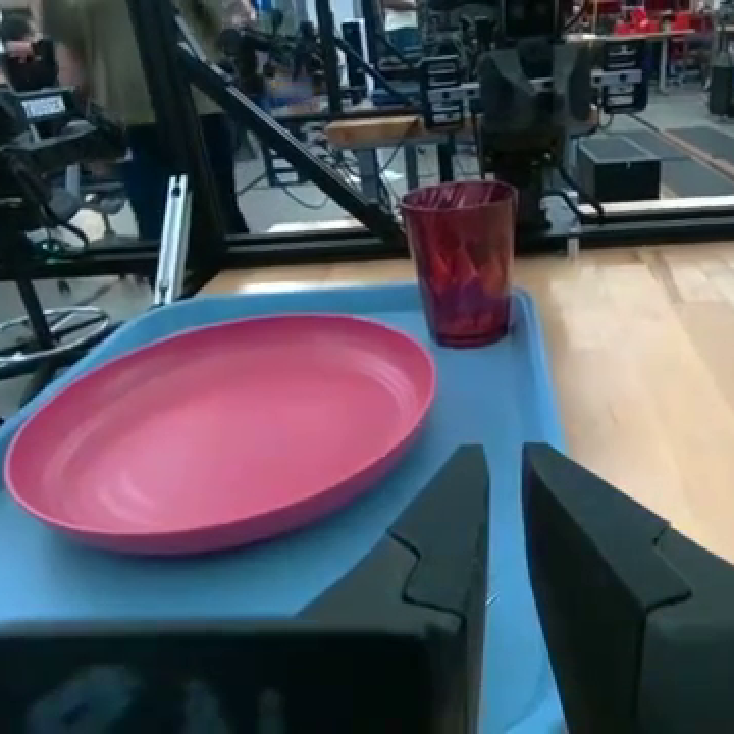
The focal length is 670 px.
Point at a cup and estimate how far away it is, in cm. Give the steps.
Pixel: (461, 259)
Edges: (458, 182), (458, 345)
Apparent size = 345 - 182 = 163 px
Real size: about 12.6 cm
Depth = focal length * real size / apparent size = 670 * 12.6 / 163 = 51.8 cm
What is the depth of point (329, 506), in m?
0.33
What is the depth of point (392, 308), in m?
0.59
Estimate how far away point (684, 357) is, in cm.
48.1
